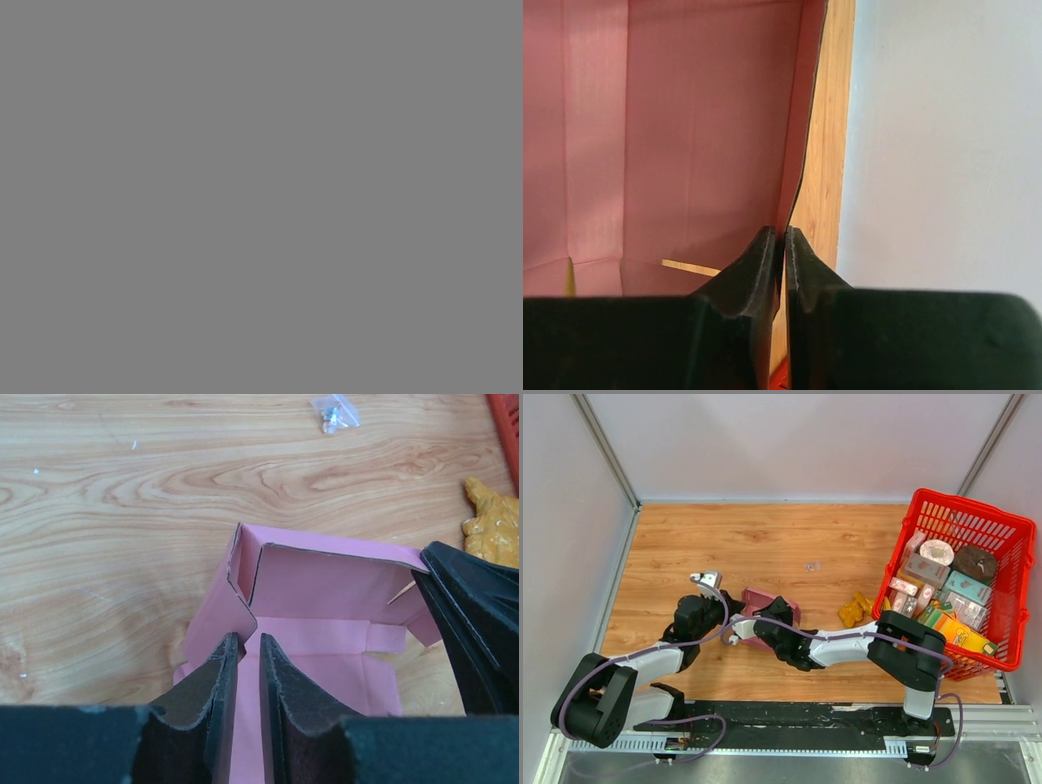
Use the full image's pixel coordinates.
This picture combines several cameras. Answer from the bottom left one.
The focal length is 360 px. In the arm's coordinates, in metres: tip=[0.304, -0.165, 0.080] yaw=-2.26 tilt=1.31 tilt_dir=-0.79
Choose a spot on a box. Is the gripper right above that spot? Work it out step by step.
Box: pixel (333, 582)
Going straight down, the gripper lands at: (204, 673)
Gap right in the picture ≈ 0.056 m
Gap up in the picture ≈ 0.044 m
Picture right, in the arm's axes = (cos(yaw), sin(yaw)) = (cos(-2.26), sin(-2.26)) = (-0.636, -0.772)
Picture up, in the arm's axes = (-sin(yaw), cos(yaw)) = (0.772, -0.636)
Move = gap right × picture right + gap up × picture up = 0.056 × (-0.636, -0.772) + 0.044 × (0.772, -0.636) = (-0.002, -0.071) m
Target = tip + move = (0.304, -0.165) + (-0.002, -0.071) = (0.302, -0.236) m
Length of the move = √((-0.002)² + (-0.071)²) = 0.071 m
Lined up (within 0.02 m)? 0.071 ≥ 0.02, so no
